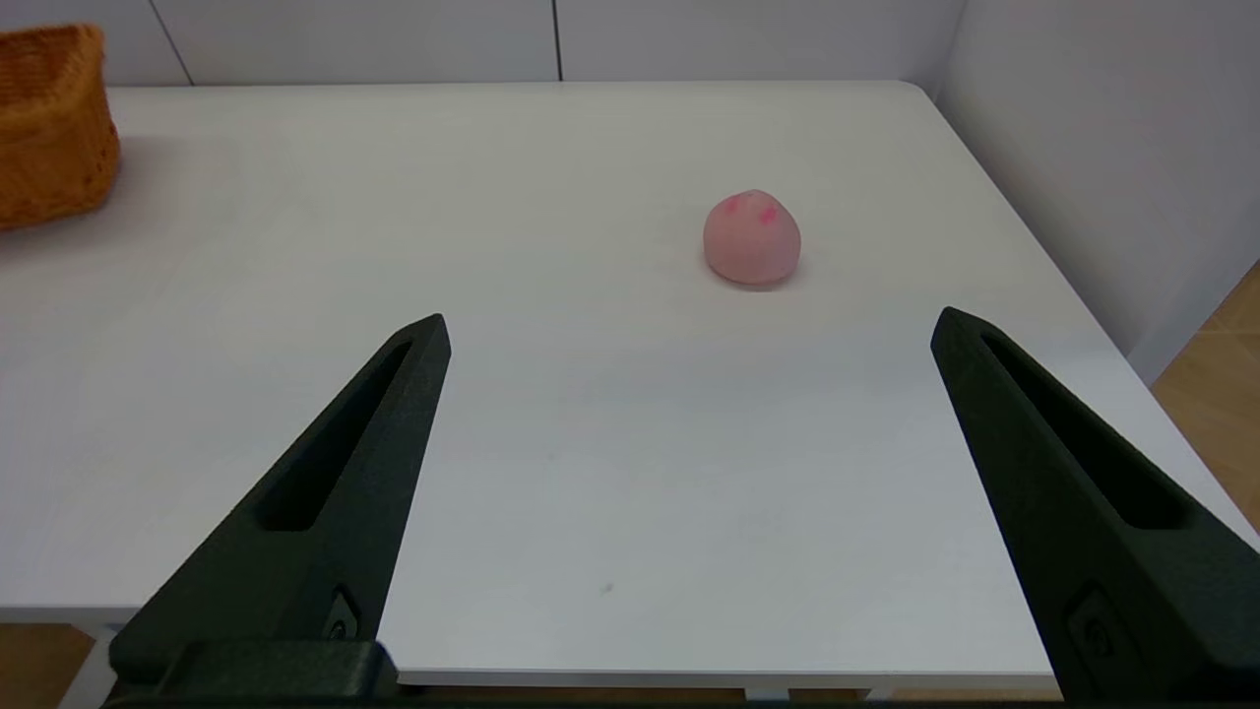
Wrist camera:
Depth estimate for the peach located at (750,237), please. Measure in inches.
About 15.0 inches.
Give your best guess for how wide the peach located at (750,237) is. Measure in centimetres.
About 6.0 centimetres.
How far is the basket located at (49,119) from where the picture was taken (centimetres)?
About 41.6 centimetres.
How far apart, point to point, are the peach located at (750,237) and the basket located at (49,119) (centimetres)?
About 46.3 centimetres.
